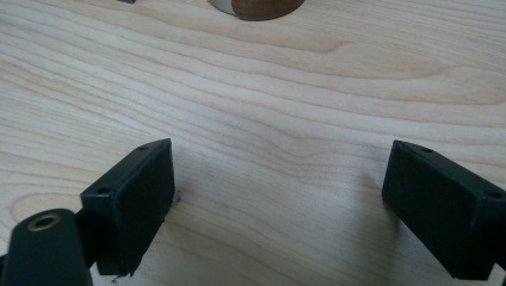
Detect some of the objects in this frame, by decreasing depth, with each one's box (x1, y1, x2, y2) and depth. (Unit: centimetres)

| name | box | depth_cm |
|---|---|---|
| black plastic part | [382, 141, 506, 280] | 6.9 |
| black plastic part | [79, 139, 174, 275] | 6.9 |
| black plastic part | [1, 209, 92, 286] | 5.6 |

